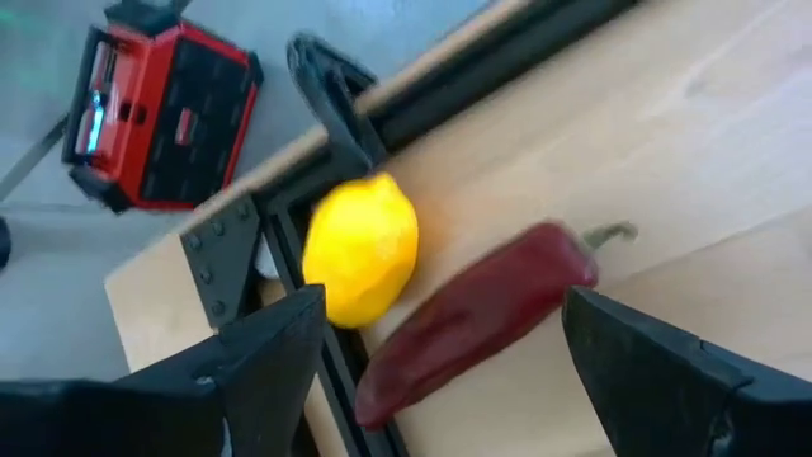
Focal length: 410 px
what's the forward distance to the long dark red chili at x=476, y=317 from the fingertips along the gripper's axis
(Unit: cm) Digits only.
4
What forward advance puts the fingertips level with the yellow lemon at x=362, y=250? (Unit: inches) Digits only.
2
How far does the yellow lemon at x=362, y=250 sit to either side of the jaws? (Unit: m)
0.03 to the left
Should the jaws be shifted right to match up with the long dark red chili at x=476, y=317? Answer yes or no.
Yes
